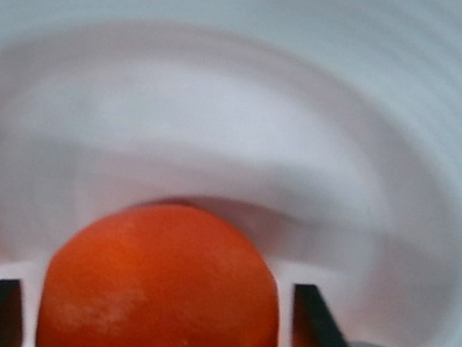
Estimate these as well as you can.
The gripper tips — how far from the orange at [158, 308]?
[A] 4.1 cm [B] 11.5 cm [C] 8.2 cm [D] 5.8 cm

[A] 4.1 cm

